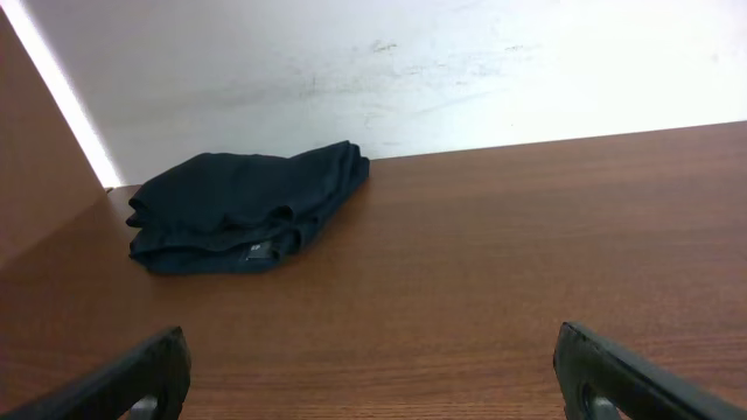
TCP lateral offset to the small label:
125mm left
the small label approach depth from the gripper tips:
283mm
